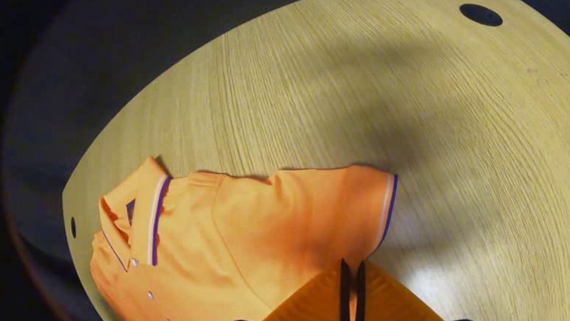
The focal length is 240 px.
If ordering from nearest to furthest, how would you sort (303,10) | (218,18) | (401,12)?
(401,12) → (303,10) → (218,18)

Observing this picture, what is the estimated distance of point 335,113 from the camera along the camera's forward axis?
0.16 m

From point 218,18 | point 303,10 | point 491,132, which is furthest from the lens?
point 218,18

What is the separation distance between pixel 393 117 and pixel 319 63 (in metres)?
0.09

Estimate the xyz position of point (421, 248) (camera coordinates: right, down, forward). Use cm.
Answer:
(7.5, 5.8, 11.1)

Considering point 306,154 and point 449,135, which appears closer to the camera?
point 449,135

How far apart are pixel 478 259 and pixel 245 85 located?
238 mm

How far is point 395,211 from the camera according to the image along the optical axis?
0.409 feet

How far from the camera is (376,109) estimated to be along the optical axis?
0.15 metres

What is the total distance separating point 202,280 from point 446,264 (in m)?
0.18

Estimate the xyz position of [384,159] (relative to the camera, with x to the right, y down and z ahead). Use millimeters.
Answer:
(61, -1, 137)

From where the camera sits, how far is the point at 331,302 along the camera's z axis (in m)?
0.09

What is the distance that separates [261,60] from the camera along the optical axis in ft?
0.70

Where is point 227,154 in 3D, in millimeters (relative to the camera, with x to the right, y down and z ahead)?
(-47, -6, 190)

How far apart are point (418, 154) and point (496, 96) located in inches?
3.26

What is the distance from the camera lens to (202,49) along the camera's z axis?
0.893 ft

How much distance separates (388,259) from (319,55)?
0.19 m

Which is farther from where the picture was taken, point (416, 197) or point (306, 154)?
point (306, 154)

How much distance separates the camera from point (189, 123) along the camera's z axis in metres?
0.23

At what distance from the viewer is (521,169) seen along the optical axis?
93 mm

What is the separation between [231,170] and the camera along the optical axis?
0.602 ft

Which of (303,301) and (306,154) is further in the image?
(306,154)

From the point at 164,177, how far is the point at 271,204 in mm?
122
